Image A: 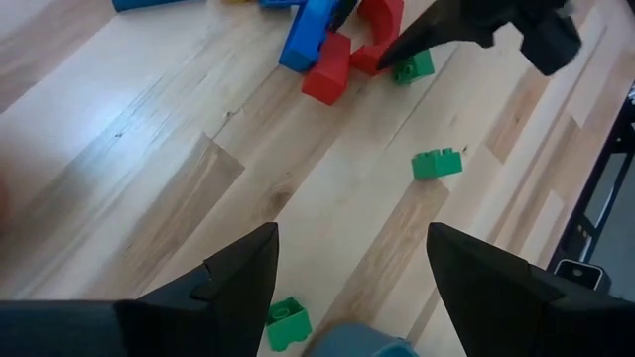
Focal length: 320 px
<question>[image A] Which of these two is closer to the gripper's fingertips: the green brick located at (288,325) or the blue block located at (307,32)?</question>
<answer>The green brick</answer>
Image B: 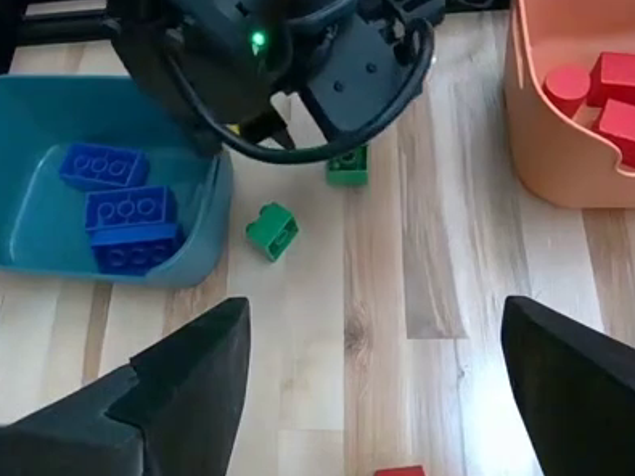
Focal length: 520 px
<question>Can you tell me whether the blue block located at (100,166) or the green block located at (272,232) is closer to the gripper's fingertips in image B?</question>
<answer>The green block</answer>
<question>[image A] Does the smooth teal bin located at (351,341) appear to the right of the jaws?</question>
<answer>Yes</answer>
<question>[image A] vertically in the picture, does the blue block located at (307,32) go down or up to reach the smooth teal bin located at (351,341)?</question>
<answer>Down</answer>
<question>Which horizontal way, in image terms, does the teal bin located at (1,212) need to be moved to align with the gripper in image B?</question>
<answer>Right</answer>
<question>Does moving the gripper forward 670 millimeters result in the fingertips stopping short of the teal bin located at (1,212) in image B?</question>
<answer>No</answer>
